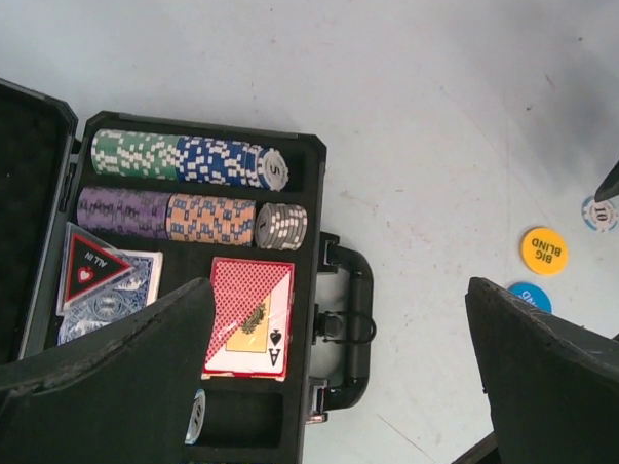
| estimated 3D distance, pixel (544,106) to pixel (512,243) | 171 millimetres |
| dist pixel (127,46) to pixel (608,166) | 537 millimetres |
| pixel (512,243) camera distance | 442 millimetres |
